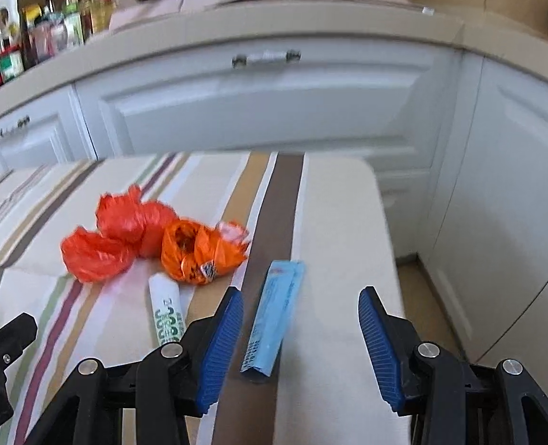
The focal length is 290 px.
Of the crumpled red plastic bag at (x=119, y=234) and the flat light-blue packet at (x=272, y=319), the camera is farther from the crumpled red plastic bag.
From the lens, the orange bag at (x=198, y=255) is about 17.3 centimeters away.
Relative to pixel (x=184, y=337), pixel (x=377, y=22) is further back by 32.1 centimeters.
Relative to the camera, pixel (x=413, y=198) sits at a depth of 70.7 centimeters.
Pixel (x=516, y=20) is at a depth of 41.5 centimeters.
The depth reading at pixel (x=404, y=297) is 82.0 centimeters.
